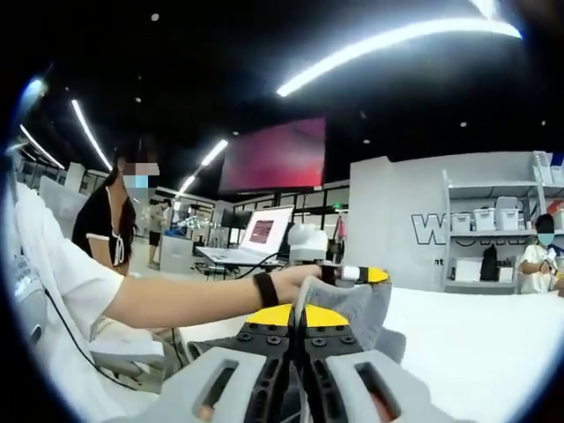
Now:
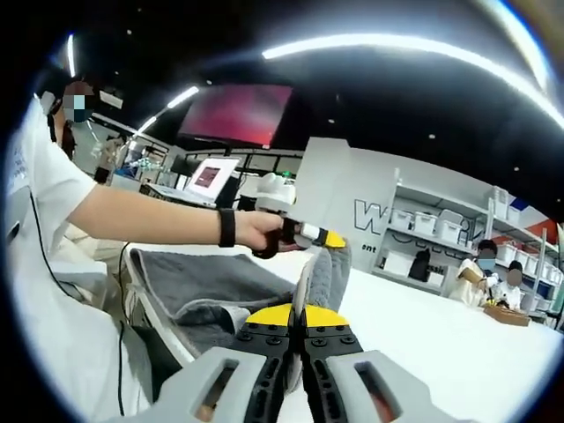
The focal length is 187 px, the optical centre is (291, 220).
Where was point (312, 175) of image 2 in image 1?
[363, 202]
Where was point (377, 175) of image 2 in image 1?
[426, 183]
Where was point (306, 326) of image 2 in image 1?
on the gripper
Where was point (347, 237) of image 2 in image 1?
[413, 256]
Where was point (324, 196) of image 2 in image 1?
[381, 220]
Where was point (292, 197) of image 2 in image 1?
moved
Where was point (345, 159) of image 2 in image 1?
[390, 176]
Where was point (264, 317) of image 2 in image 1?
on the gripper
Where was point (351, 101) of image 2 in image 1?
[378, 115]
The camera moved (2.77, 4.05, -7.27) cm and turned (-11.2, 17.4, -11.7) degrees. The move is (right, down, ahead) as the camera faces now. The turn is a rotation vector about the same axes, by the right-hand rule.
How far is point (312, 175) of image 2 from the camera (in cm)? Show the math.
Match in image 1: (363, 202)
Lens distortion: small
Corrected for the turn = (363, 202) rotated by (11.2, -17.4, 11.7) degrees = (310, 176)
Disparity in x = 310 − 312 = -2 px, too small to triangulate
Depth ≈ 318.2 cm
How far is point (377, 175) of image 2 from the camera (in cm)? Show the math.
Match in image 1: (426, 183)
Lens distortion: too large to triangulate
Depth ≈ 275.8 cm
